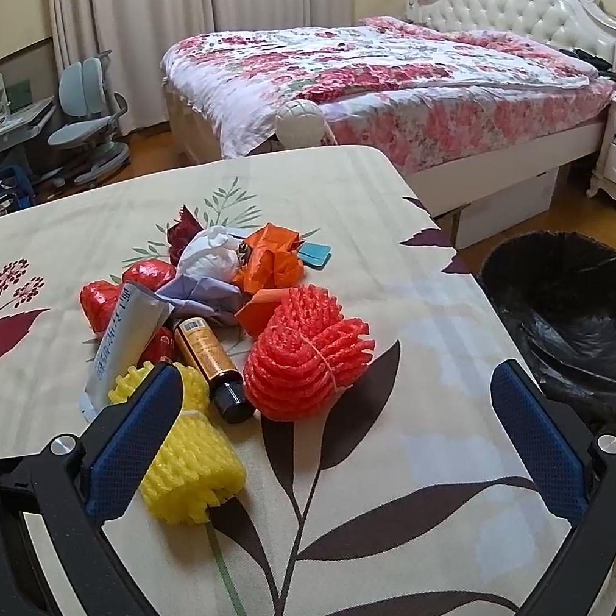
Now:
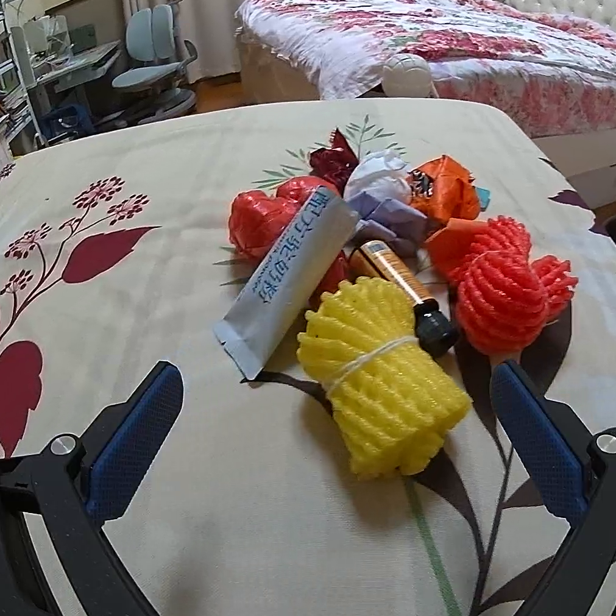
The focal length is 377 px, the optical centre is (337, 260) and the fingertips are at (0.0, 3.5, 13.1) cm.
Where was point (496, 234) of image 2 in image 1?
[285, 306]
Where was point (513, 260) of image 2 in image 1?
[280, 337]
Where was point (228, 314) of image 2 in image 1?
[86, 388]
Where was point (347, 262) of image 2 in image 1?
[171, 339]
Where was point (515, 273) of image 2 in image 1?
[274, 352]
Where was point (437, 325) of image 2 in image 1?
[233, 395]
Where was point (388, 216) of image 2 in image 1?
[205, 294]
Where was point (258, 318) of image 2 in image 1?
[98, 392]
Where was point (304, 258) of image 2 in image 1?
[119, 343]
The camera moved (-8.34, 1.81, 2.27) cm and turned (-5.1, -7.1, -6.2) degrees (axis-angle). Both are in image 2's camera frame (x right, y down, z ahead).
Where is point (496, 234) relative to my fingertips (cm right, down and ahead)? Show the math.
Match in image 1: (285, 306)
Lens distortion: small
Corrected for the turn = (285, 306) rotated by (5.1, 7.1, 6.2) degrees = (329, 269)
Disparity in x = 329 − 496 = -167 px
Pixels from centre = 329 − 337 = -8 px
Depth = (focal length × move right − pixels from centre × move ahead) ÷ disparity = (377 × (-8.34) − (-8) × 2.27) ÷ (-167) = (-3144.18 − (-18.16)) ÷ (-167) = -3126.02 ÷ (-167) = 18.7 cm
Right of the camera ≈ 8.4 cm
Down from the camera ≈ -1.4 cm
Offset = (right, down, depth) − fingertips = (8.4, -1.4, 18.7) − (0.0, 3.5, 13.1) = (8.4, -4.9, 5.6) cm
Is that point where the fingertips would close? no
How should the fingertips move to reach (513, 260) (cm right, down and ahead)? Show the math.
Match in image 1: (280, 337)
Lens distortion: too large to triangulate
Depth ≈ 15.3 cm
Right of the camera ≈ 7.7 cm
Down from the camera ≈ 0.0 cm
Offset = (right, down, depth) − fingertips = (7.7, 0.0, 15.3) − (0.0, 3.5, 13.1) = (7.7, -3.5, 2.2) cm
Is that point where the fingertips would close? no
